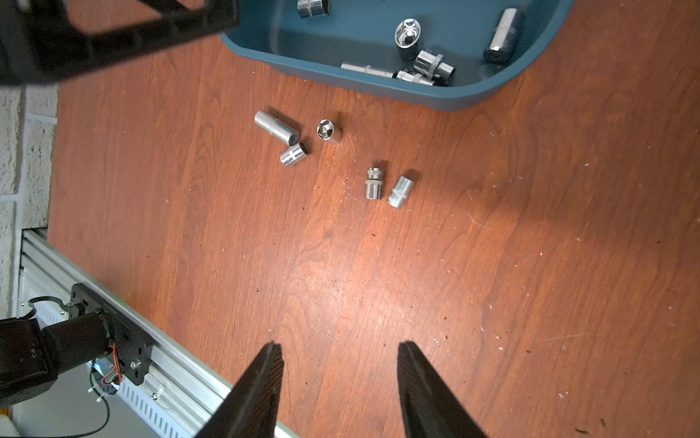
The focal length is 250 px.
[request] What is the depth value of the spot at [505, 268]?
[reply] 19.4 cm
[request] Give the 3D distance separating the long socket located at [277, 128] and the spot at [612, 231].
[reply] 27.1 cm
[request] hey which is further back, the long socket located at [277, 128] or the spot at [206, 377]
[reply] The spot at [206, 377]
[request] What's the distance between the spot at [505, 268] and the spot at [435, 49]?
[reply] 16.8 cm
